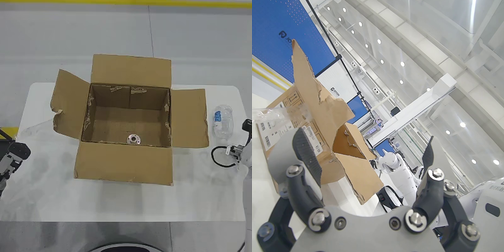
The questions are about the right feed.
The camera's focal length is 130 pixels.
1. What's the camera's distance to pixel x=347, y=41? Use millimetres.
It's about 7505 millimetres away.
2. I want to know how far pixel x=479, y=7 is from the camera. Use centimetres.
It's about 340.0 centimetres away.
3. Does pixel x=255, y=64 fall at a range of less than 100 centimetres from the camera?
no
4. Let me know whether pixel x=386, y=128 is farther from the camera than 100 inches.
yes
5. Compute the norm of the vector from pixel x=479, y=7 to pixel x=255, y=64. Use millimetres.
I get 5351 millimetres.
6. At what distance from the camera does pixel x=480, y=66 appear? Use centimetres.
I'd estimate 437.5 centimetres.
